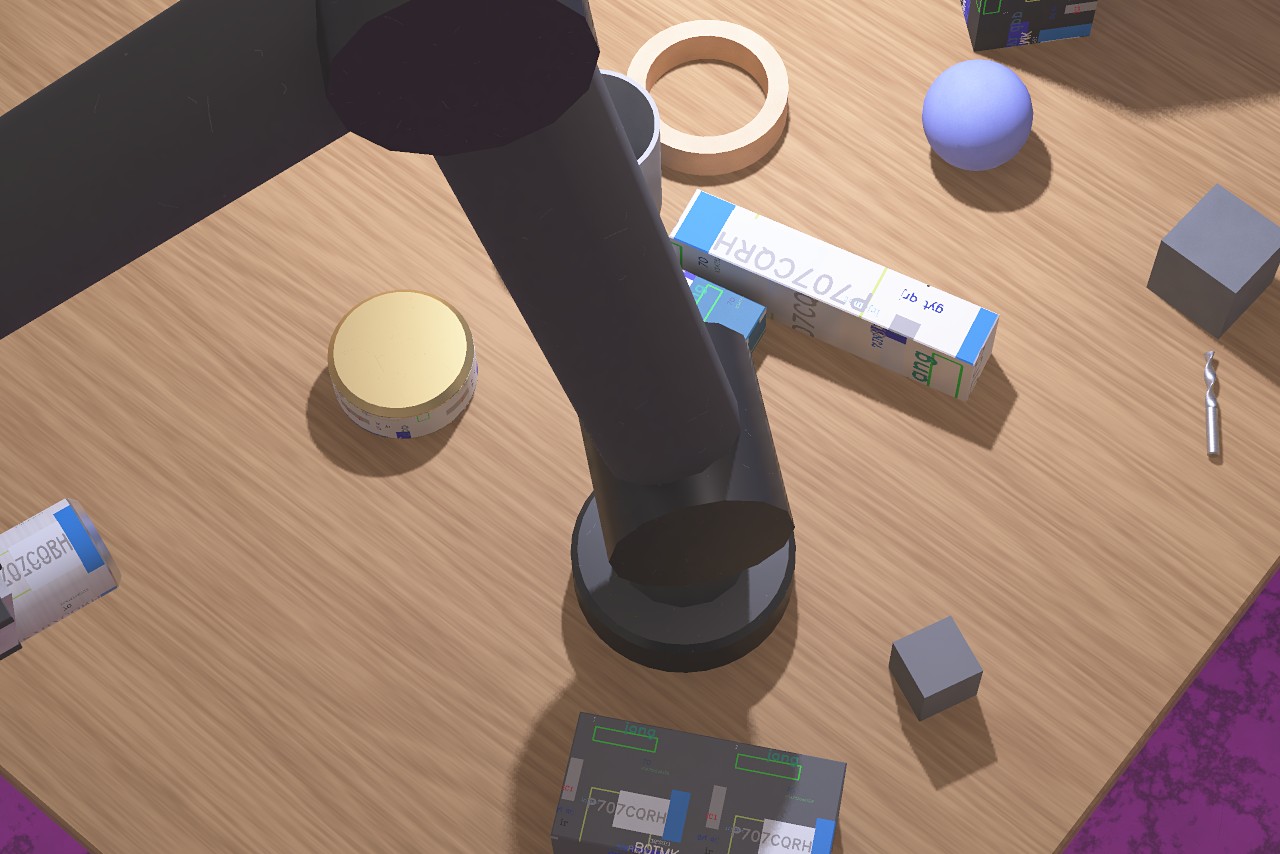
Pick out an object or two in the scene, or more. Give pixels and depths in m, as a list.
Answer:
- ball (977, 115): 1.424 m
- box (837, 295): 1.386 m

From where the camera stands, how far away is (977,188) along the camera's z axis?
4.829 ft

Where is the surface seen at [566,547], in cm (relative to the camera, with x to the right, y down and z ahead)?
(-4.2, 6.8, 136.6)

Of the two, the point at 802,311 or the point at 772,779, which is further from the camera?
the point at 802,311

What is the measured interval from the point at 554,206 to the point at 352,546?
1.563ft

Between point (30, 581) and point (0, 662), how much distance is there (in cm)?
15.8

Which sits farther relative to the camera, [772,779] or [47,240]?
[772,779]

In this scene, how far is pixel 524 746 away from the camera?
131.2 cm

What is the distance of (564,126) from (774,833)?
0.442m

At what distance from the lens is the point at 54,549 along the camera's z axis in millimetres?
1208

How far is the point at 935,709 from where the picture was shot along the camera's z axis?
130.7 cm

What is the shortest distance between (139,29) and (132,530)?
0.549 metres

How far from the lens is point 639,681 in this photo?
1.328 metres

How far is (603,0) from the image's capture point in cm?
154.5

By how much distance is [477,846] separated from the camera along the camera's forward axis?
1286 millimetres

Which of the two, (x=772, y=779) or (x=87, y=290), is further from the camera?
(x=87, y=290)

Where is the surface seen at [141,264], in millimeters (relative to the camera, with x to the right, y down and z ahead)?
(-302, -99, 1461)

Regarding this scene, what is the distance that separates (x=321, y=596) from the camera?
4.449ft
